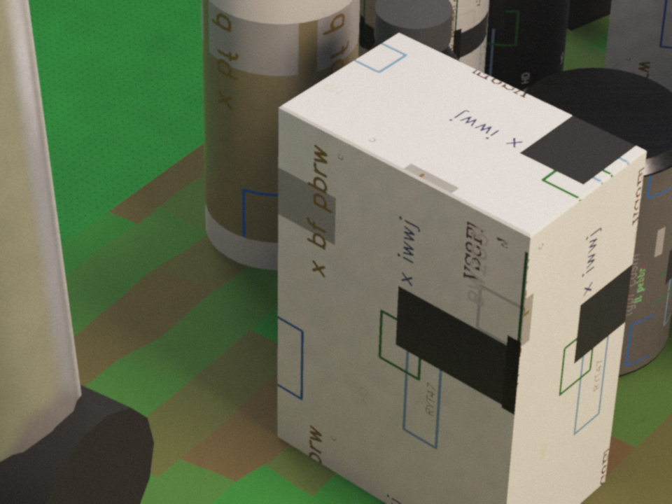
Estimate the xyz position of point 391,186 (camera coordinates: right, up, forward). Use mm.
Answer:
(19, 23, 784)

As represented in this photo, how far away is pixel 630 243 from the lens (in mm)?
810

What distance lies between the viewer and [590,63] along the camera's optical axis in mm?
1120

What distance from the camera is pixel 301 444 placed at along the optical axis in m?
0.894

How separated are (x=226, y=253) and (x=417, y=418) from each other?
18.6cm

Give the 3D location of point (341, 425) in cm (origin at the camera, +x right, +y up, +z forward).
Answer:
(0.2, -6.6, 86.9)

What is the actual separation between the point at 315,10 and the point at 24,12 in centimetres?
29.1

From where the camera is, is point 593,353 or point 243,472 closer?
point 593,353

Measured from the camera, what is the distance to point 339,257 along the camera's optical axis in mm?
822

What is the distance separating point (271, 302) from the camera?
0.970 m

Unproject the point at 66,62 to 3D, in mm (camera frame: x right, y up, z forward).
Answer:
(-278, 196, 2352)

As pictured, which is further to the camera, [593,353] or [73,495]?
[593,353]

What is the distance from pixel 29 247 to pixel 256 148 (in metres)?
0.287

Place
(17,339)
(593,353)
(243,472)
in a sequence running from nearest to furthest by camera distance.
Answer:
(17,339) → (593,353) → (243,472)

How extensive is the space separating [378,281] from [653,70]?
25.5cm

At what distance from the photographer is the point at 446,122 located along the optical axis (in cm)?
79.8

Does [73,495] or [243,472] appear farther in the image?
[243,472]

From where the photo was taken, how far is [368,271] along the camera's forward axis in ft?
2.671

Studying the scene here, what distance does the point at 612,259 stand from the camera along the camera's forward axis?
804 mm

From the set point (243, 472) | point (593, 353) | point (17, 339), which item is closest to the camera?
point (17, 339)

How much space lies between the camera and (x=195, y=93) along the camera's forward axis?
2.312m

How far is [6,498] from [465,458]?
7.33 inches

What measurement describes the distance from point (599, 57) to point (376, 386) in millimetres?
338
